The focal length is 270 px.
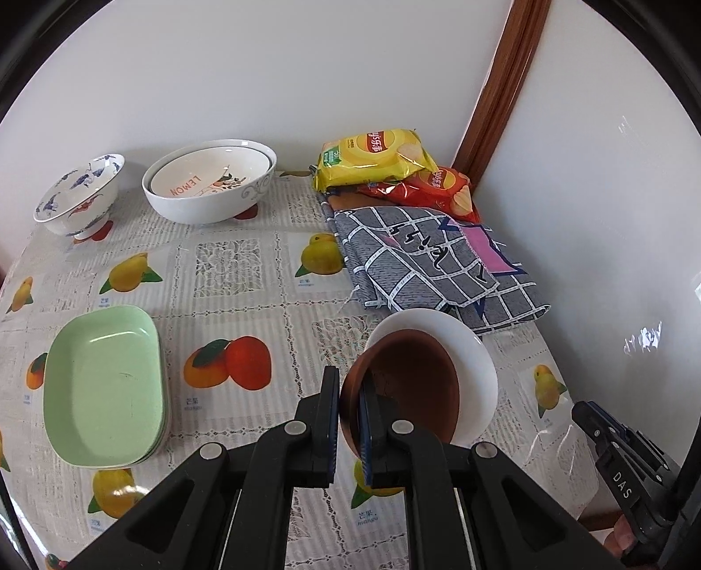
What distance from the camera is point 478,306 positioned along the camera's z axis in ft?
1.01

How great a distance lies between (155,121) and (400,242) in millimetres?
450

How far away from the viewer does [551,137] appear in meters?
0.36

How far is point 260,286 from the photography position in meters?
0.28

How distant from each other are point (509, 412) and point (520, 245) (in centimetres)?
37.5

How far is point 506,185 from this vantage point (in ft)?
1.62

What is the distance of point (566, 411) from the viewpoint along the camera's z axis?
0.25 metres

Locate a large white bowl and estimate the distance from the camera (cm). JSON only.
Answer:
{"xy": [208, 206], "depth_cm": 27.6}

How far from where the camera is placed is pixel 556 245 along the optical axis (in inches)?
15.88

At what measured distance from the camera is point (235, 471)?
5.8 centimetres

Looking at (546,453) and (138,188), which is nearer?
(546,453)

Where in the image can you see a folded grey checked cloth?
(421, 259)

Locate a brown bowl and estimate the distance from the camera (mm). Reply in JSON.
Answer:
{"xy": [407, 387], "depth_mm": 136}

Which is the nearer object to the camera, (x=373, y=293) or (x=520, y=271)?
(x=373, y=293)

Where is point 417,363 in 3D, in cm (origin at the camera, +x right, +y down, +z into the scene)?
(3.5, 4.1, 13.5)

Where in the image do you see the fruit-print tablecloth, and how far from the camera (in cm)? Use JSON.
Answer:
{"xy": [235, 272], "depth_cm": 28.8}

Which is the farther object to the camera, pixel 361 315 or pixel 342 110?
pixel 342 110

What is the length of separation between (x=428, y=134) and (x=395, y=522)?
642 mm

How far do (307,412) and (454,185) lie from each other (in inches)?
16.74

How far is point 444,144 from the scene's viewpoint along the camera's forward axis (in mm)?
537

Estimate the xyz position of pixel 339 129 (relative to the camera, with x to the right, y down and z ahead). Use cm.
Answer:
(-1.9, -29.4, 45.5)

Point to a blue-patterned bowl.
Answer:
[78,196]
